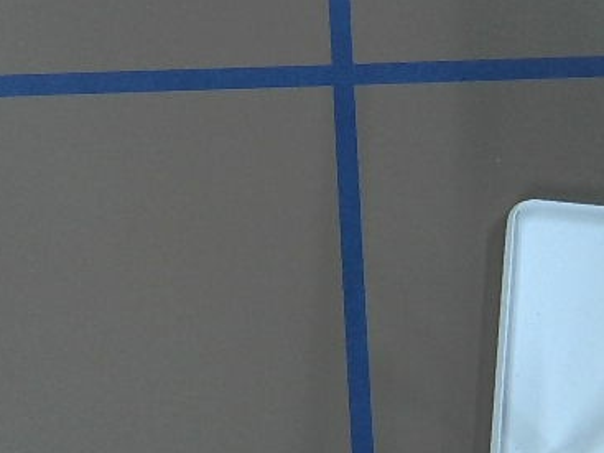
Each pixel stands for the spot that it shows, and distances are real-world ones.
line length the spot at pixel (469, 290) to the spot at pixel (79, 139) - 19 cm
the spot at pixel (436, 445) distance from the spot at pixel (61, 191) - 21 cm
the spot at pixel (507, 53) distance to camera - 36 cm
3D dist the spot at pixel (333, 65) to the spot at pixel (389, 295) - 11 cm
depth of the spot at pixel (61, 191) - 34 cm
